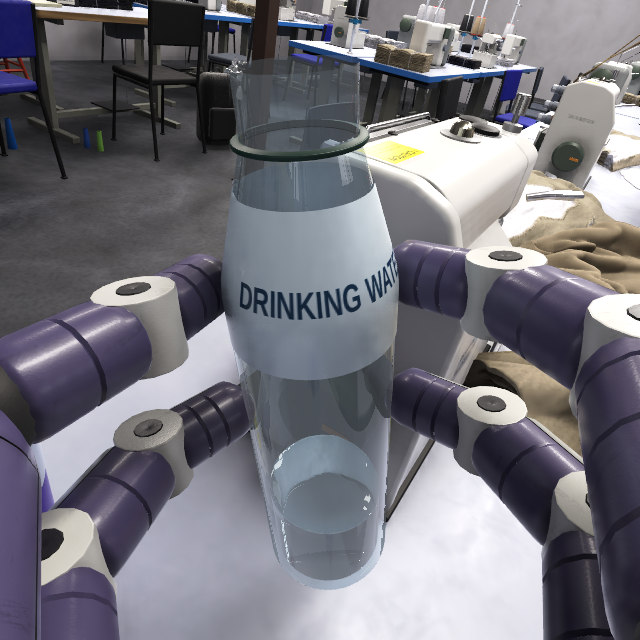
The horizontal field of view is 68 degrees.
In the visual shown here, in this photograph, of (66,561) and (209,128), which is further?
(209,128)

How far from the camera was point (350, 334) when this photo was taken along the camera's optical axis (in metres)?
0.156

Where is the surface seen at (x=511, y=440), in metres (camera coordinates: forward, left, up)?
(0.163, -0.066, -0.041)

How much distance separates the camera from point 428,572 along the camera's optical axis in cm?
36.7

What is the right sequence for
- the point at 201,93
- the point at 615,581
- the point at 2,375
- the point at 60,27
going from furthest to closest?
1. the point at 60,27
2. the point at 201,93
3. the point at 2,375
4. the point at 615,581

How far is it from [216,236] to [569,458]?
239.7 cm

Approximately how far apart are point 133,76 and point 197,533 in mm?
3324

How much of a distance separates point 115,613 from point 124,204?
270.8 cm

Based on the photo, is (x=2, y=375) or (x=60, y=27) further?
(x=60, y=27)

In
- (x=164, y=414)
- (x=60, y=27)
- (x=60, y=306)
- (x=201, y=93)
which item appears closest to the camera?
(x=164, y=414)

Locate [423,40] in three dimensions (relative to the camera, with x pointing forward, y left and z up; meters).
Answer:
(3.336, -0.728, 1.966)

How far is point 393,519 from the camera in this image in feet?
1.312

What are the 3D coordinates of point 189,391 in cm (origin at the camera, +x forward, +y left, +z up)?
(48.0, 13.2, -7.2)

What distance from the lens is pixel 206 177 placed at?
3073 mm

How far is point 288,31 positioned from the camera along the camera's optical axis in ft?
18.307

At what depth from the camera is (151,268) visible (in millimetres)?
2074

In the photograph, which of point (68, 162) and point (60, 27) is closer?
point (68, 162)

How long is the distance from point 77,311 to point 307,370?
7.3cm

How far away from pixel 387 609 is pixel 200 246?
2143 millimetres

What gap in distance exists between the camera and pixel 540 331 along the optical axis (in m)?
0.128

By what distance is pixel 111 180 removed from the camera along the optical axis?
2.779 metres

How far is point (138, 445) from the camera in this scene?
0.565 ft

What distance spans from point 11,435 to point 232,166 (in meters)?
3.463
